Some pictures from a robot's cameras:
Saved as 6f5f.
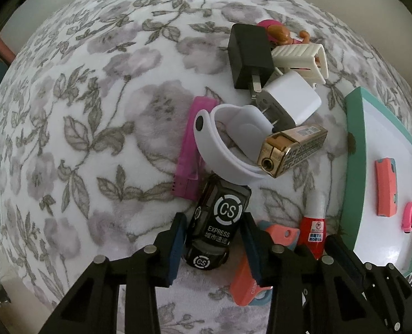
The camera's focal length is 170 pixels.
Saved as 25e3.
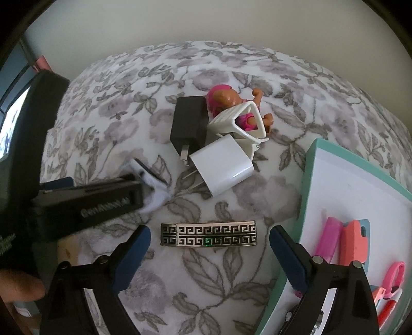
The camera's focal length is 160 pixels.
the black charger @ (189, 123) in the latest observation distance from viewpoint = 0.13 meters
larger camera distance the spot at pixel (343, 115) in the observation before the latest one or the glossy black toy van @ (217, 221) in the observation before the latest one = the spot at pixel (343, 115) in the observation before the latest one
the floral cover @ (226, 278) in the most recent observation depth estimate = 0.12 meters
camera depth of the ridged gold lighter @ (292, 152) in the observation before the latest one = 0.09 meters
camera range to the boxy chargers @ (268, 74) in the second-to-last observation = 0.11 meters
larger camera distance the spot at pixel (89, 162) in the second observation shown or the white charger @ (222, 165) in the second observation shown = the spot at pixel (89, 162) in the second observation shown
